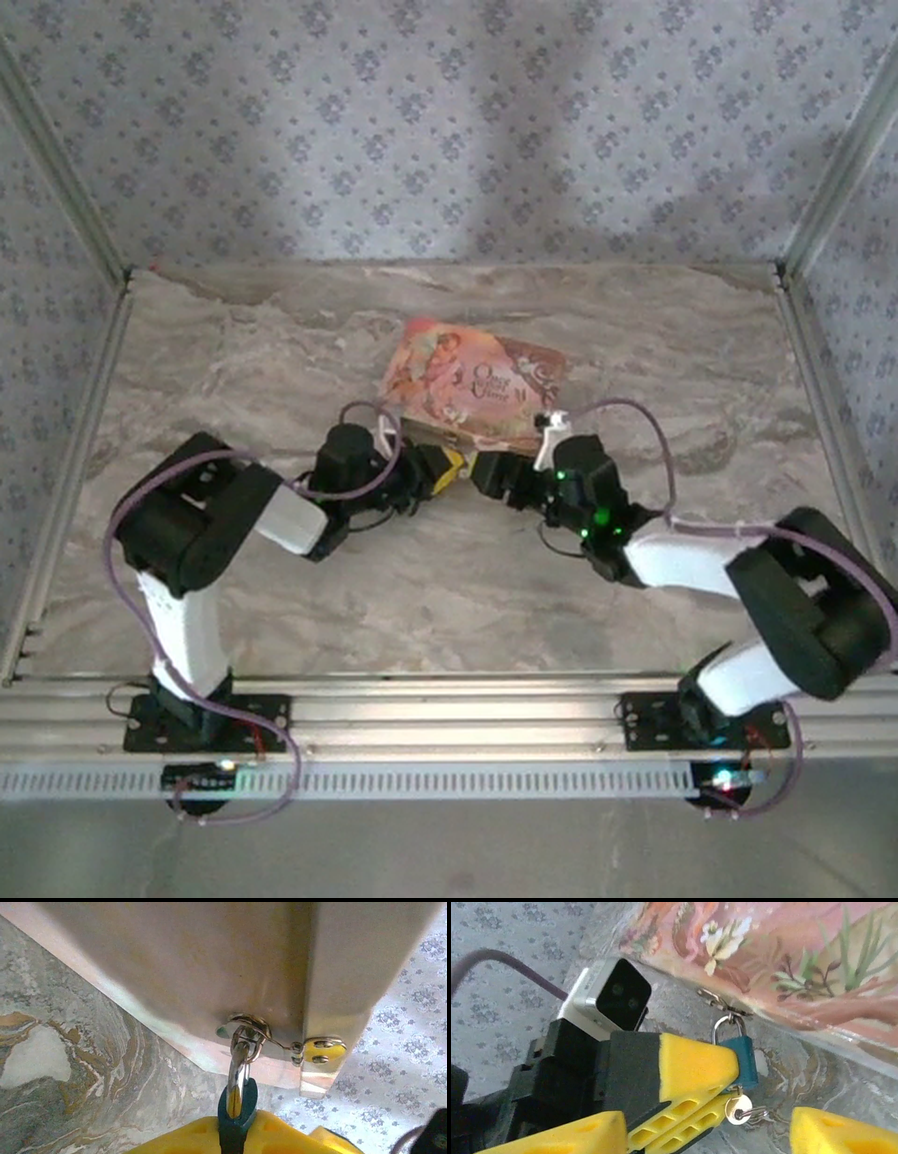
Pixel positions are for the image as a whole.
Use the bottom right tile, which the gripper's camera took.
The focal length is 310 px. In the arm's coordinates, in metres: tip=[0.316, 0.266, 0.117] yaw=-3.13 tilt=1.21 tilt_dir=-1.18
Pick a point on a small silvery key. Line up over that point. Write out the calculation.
Small silvery key: at (736, 1110)
Where the gripper would land: (740, 1132)
Offset right in the picture ≈ -0.033 m
Offset up in the picture ≈ 0.023 m
Picture right, in the arm's axes = (cos(yaw), sin(yaw)) = (cos(-3.13), sin(-3.13)) = (-1.000, -0.012)
Picture up, in the arm's axes = (-sin(yaw), cos(yaw)) = (0.012, -1.000)
Move = offset right × picture right + offset up × picture up = -0.033 × (-1.000, -0.012) + 0.023 × (0.012, -1.000) = (0.033, -0.023) m
New position = tip + move = (0.316, 0.266) + (0.033, -0.023) = (0.349, 0.243) m
Distance to move = √(0.033² + (-0.023)²) = 0.040 m
Lined up before the move (within 0.02 m)? 0.040 ≥ 0.02, so no
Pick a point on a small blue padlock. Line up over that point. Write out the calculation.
Small blue padlock: at (745, 1057)
Where the gripper would land: (740, 1132)
Offset right in the picture ≈ -0.017 m
Offset up in the picture ≈ 0.044 m
Picture right, in the arm's axes = (cos(yaw), sin(yaw)) = (cos(-3.13), sin(-3.13)) = (-1.000, -0.012)
Picture up, in the arm's axes = (-sin(yaw), cos(yaw)) = (0.012, -1.000)
Move = offset right × picture right + offset up × picture up = -0.017 × (-1.000, -0.012) + 0.044 × (0.012, -1.000) = (0.018, -0.044) m
New position = tip + move = (0.316, 0.266) + (0.018, -0.044) = (0.334, 0.222) m
Distance to move = √(0.018² + (-0.044)²) = 0.048 m
Lined up before the move (within 0.02 m)? 0.048 ≥ 0.02, so no
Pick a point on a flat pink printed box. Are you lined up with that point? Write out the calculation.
Flat pink printed box: at (831, 928)
Where the gripper would land: (740, 1132)
Offset right in the picture ≈ 0.049 m
Offset up in the picture ≈ 0.059 m
Picture right, in the arm's axes = (cos(yaw), sin(yaw)) = (cos(-3.13), sin(-3.13)) = (-1.000, -0.012)
Picture up, in the arm's axes = (-sin(yaw), cos(yaw)) = (0.012, -1.000)
Move = offset right × picture right + offset up × picture up = 0.049 × (-1.000, -0.012) + 0.059 × (0.012, -1.000) = (-0.048, -0.060) m
New position = tip + move = (0.316, 0.266) + (-0.048, -0.060) = (0.268, 0.206) m
Distance to move = √((-0.048)² + (-0.060)²) = 0.077 m
Lined up (within 0.02 m)? 0.077 ≥ 0.02, so no
